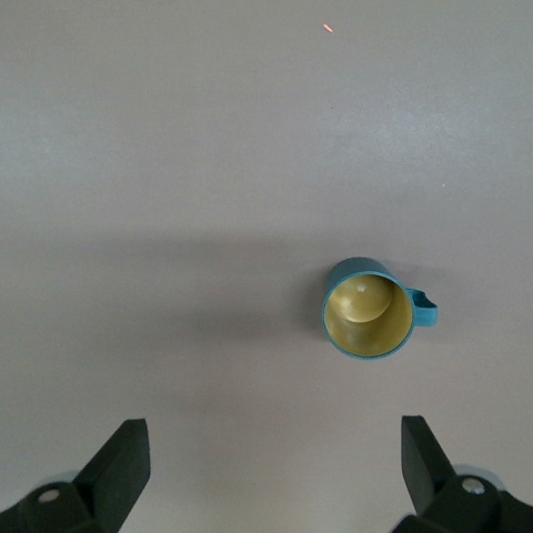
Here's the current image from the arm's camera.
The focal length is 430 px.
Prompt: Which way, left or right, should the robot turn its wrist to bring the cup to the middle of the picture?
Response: right

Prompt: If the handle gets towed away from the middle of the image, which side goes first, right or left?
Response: right

